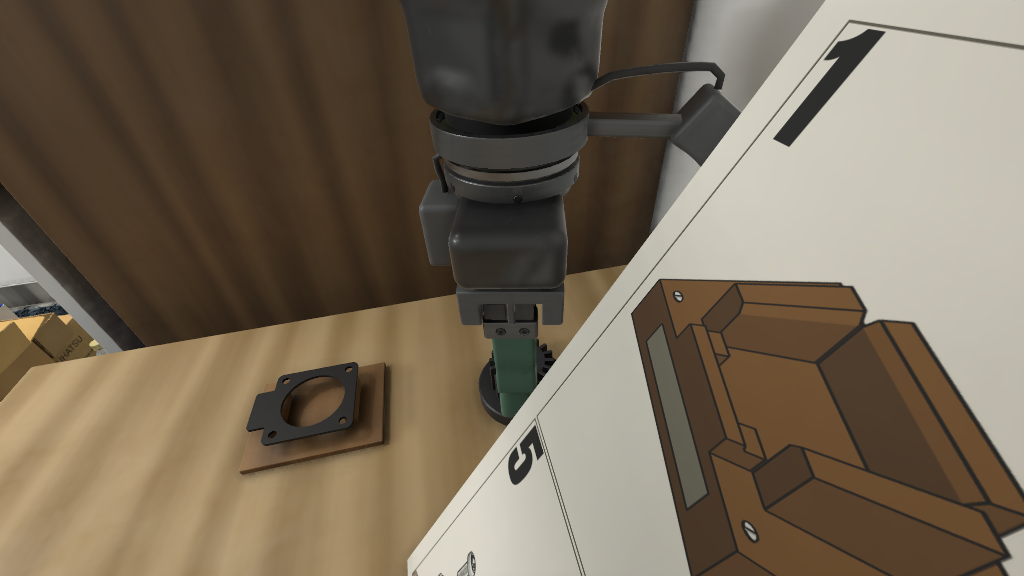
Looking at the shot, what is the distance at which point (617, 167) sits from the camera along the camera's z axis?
16.45 inches

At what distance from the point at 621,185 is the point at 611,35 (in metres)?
0.139

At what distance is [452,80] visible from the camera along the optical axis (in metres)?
0.153

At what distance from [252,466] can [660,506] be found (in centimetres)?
27.0

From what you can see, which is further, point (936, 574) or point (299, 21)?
point (299, 21)

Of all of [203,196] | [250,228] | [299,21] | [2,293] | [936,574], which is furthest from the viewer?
[2,293]

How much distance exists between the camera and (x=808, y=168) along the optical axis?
8.3 centimetres

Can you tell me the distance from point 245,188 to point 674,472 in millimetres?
393

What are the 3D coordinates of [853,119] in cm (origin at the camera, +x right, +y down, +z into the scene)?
(6.4, -3.2, 7.8)

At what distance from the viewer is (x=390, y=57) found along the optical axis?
12.52 inches

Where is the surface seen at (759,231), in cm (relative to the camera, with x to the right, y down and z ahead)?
(5.3, -1.2, 8.9)

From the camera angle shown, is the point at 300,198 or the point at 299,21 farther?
the point at 300,198

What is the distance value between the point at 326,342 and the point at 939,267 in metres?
0.370

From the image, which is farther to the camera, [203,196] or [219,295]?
[219,295]

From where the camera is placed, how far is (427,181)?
38.5 cm

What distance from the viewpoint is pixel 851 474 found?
2.57 inches

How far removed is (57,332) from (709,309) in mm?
1692

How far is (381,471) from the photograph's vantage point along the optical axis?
0.264 m

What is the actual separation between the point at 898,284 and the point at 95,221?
0.498 meters

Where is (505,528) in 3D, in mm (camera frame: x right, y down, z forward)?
(-2, 85, 146)

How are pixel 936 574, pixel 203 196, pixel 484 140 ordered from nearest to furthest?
pixel 936 574 < pixel 484 140 < pixel 203 196

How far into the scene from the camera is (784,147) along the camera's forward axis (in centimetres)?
8.9

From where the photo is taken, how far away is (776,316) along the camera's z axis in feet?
0.267
